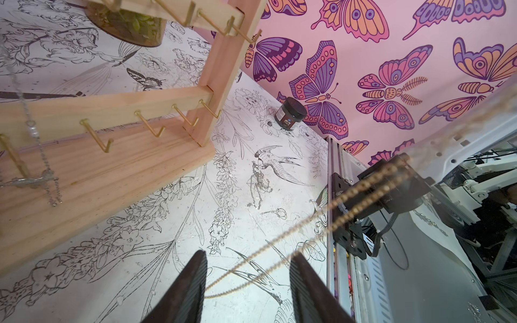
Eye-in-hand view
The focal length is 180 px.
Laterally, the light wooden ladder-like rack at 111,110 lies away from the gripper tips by 11.2 centimeters left.
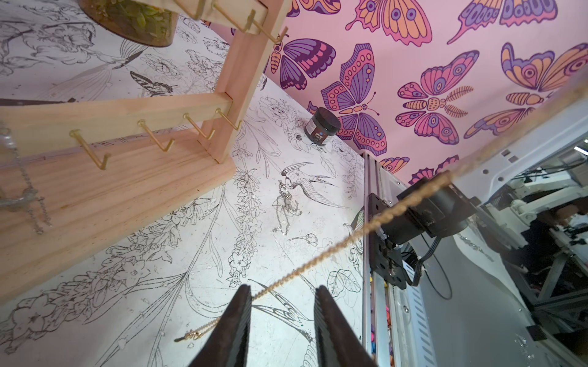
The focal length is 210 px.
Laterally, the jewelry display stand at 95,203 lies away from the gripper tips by 16.1 centimeters left.
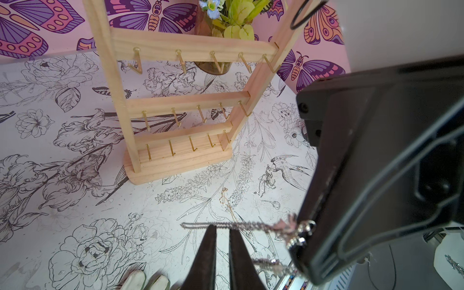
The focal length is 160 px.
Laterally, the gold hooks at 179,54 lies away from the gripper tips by 4.8 centimeters left.
